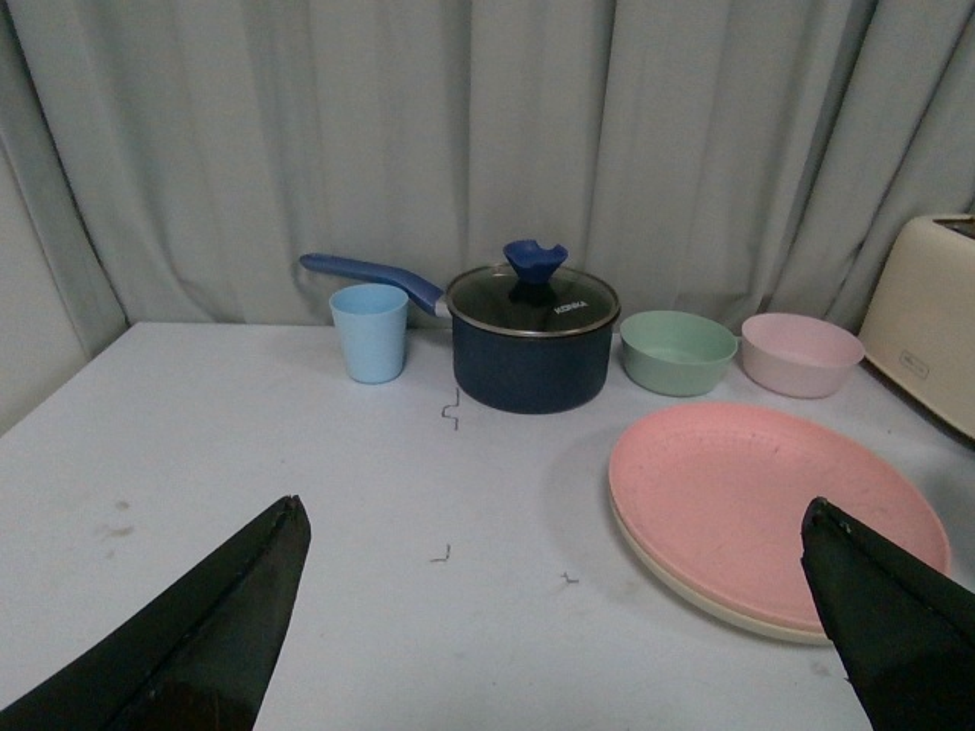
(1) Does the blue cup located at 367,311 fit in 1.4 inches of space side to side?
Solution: No
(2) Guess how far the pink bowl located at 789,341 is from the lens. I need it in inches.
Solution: 26.6 inches from the camera.
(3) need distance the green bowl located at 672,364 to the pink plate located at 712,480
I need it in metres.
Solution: That's roughly 0.137 metres.
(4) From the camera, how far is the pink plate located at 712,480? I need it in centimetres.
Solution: About 48.9 centimetres from the camera.
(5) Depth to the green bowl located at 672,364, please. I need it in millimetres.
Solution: Roughly 587 millimetres.
